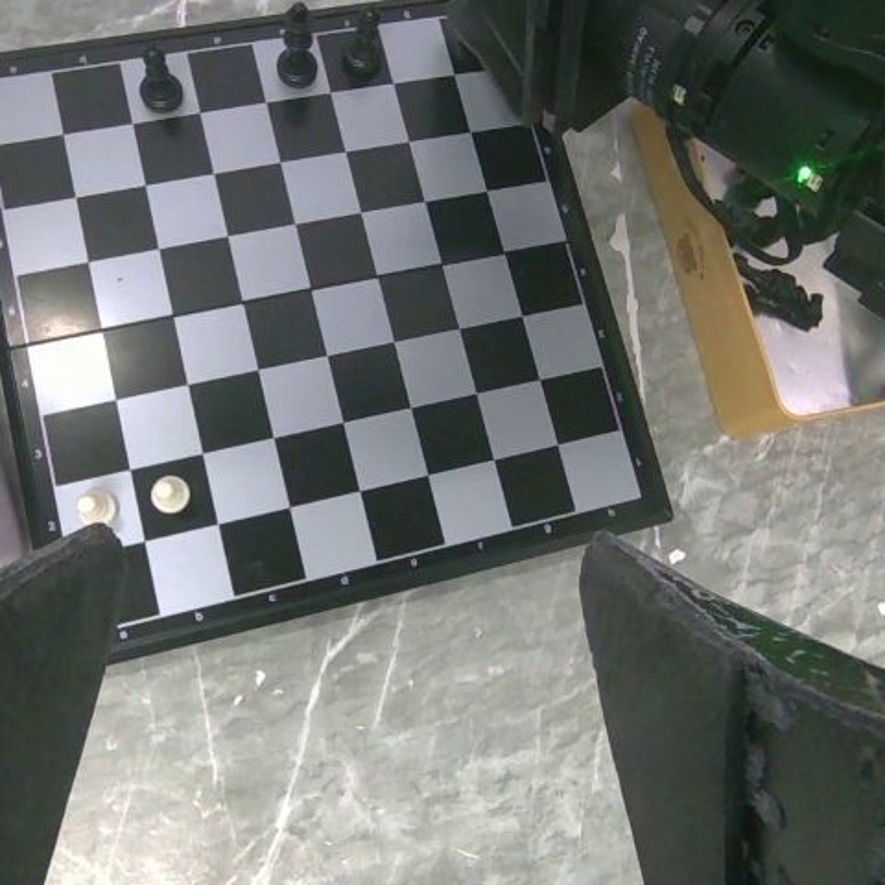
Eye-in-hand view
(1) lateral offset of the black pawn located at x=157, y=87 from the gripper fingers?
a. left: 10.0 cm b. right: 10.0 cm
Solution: a
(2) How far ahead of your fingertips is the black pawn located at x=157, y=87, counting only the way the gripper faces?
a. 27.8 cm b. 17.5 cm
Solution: a
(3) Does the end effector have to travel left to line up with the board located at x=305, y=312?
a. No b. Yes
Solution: b
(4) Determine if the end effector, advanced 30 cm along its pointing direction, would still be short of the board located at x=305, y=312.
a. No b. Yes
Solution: a
